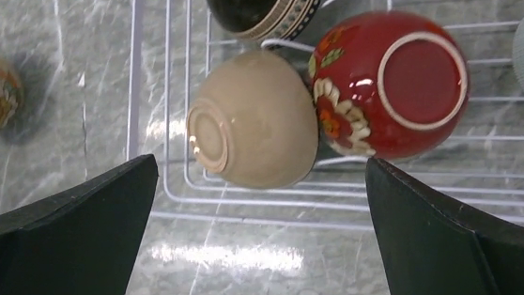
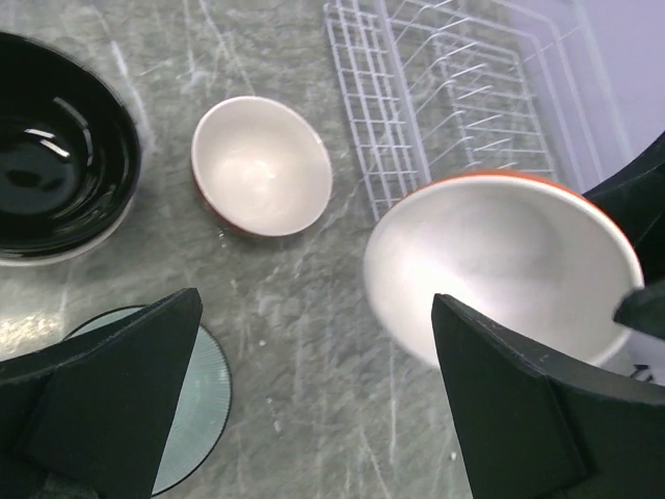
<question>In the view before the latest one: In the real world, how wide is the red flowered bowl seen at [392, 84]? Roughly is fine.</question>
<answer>~10 cm.</answer>
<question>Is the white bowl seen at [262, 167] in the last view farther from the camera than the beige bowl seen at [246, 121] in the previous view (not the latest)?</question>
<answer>Yes.</answer>
